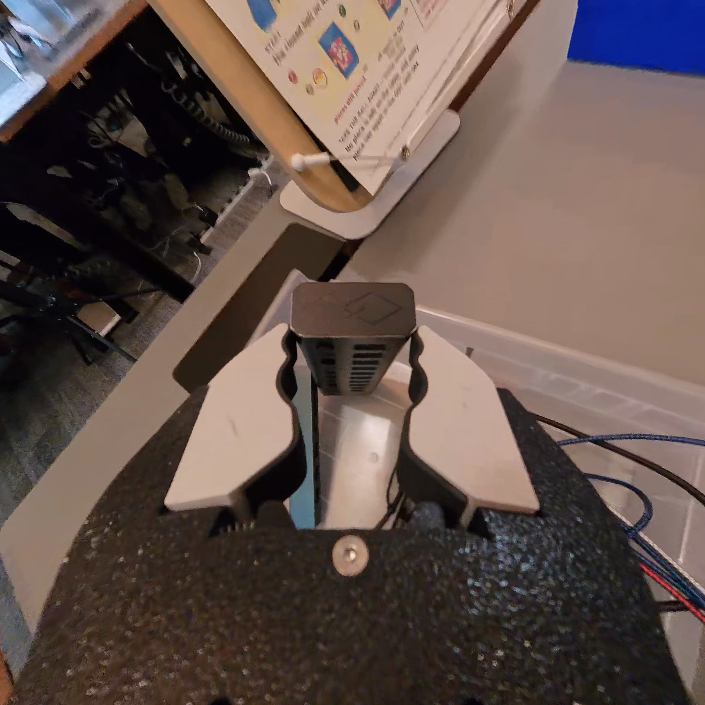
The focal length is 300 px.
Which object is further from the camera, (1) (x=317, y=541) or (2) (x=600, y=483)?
(2) (x=600, y=483)

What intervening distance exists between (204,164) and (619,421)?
2.116 metres

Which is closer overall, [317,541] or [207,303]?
[317,541]

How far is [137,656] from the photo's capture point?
1.54 inches

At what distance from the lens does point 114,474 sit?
337mm

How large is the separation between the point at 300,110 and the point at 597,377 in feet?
0.812

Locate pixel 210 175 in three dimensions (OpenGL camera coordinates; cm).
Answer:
(-82.8, 103.6, -173.0)

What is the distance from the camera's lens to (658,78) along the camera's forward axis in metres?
0.326

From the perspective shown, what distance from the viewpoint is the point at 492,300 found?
28.9 cm

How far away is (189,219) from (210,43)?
175.1 centimetres

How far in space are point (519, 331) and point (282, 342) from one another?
0.240 m

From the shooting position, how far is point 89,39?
903 mm

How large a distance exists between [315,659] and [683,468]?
0.815 feet

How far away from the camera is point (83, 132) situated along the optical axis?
40.81 inches

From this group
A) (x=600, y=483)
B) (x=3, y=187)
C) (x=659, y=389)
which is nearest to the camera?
(x=659, y=389)

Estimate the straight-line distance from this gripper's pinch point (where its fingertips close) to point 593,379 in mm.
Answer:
140

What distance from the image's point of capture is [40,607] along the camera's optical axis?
30.3 cm

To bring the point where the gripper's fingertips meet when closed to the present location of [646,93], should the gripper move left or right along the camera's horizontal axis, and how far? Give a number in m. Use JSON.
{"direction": "right", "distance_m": 0.322}

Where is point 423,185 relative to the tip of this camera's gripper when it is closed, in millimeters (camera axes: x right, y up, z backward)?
(88, 194, -221)

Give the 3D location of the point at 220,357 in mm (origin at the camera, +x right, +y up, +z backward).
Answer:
(-159, -6, -355)

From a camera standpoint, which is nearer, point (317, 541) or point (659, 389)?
point (317, 541)

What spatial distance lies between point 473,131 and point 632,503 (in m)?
0.421

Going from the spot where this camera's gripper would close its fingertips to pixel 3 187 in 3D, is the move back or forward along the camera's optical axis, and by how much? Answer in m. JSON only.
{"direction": "forward", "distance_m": 0.239}

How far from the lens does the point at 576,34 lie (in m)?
0.345

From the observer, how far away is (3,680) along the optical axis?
264 millimetres

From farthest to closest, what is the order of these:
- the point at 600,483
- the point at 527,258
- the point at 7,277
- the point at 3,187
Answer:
the point at 7,277 > the point at 3,187 > the point at 527,258 > the point at 600,483

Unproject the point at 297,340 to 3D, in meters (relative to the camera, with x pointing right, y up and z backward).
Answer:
(-0.023, 0.005, -0.123)
